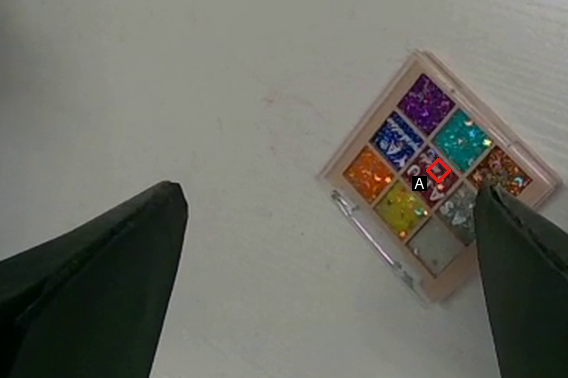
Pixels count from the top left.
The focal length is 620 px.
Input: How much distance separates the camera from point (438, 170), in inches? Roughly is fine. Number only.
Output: 9
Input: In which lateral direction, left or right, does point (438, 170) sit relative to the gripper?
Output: right
